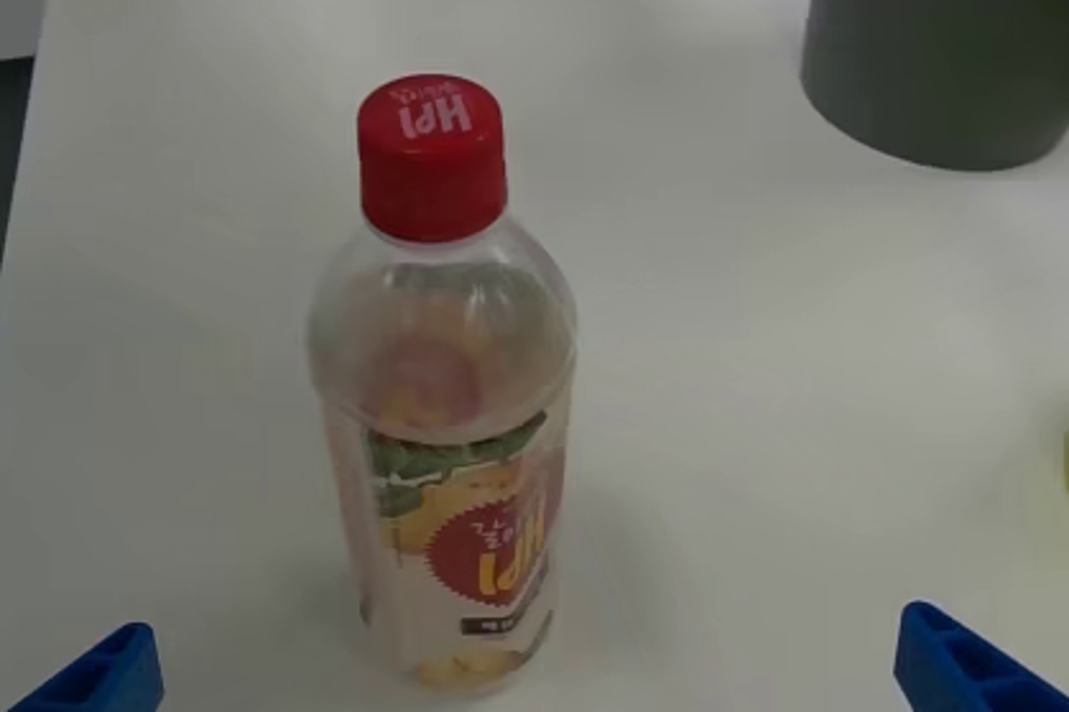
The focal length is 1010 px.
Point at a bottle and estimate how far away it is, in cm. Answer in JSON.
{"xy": [442, 363], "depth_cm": 22.4}
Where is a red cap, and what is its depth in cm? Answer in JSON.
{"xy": [422, 159], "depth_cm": 19.7}
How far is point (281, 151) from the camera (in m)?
0.537
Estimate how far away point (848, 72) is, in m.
0.548
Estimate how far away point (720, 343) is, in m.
0.456
